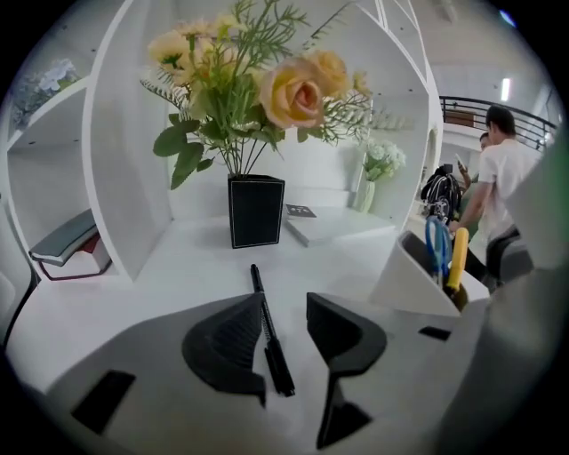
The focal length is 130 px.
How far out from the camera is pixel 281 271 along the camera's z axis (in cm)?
19.3

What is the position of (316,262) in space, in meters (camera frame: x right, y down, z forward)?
(0.055, 0.060, 0.219)

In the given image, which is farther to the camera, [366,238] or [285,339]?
[366,238]

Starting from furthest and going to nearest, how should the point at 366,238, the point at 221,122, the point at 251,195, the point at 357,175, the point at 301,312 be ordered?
the point at 357,175 → the point at 366,238 → the point at 251,195 → the point at 301,312 → the point at 221,122

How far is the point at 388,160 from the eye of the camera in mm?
331

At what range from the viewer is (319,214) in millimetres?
390

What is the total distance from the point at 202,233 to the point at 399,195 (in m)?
0.615

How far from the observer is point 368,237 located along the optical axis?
319 mm

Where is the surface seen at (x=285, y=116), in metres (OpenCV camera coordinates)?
(0.001, -0.059, 0.060)

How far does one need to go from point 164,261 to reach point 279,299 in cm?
18.8

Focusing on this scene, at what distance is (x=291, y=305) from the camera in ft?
0.476

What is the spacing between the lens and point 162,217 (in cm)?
24.0

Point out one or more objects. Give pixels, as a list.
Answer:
- pen [276, 356]

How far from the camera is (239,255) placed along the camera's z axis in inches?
8.42

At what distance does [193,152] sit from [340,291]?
237 mm

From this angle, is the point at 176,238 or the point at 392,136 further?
the point at 392,136

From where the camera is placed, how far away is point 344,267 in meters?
0.212

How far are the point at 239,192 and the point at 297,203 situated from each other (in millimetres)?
283
